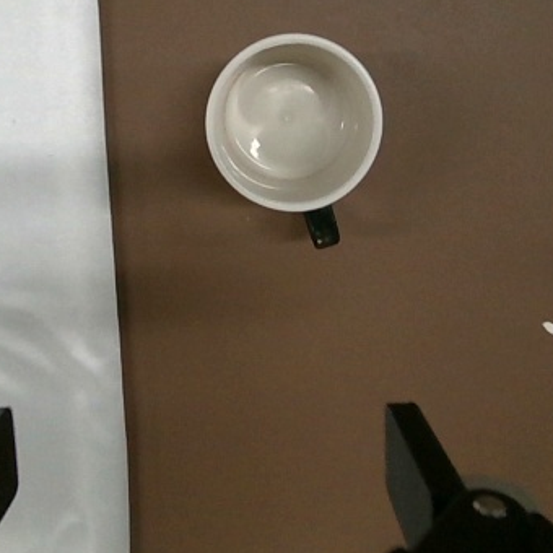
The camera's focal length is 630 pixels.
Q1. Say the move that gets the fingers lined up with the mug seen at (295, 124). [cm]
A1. The in-plane displacement between the gripper axis and the mug seen at (295, 124) amounts to 4.8cm right and 7.0cm up.

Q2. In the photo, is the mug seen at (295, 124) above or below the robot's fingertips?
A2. In the photo, the mug seen at (295, 124) is above the robot's fingertips.

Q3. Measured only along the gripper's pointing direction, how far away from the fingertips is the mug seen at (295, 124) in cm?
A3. Looking down the gripper's axis, the fingertips are behind the mug seen at (295, 124) by 26.3cm.

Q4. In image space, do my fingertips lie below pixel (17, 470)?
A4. No.

